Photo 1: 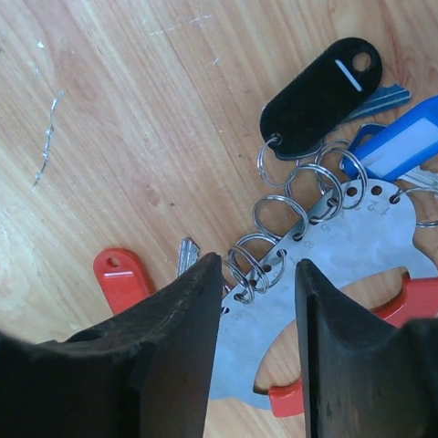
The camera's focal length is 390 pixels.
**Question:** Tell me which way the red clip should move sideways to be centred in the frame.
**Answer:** left

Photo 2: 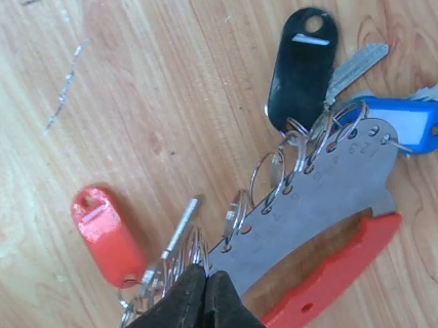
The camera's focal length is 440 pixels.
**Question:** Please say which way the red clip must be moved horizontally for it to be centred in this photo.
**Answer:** right

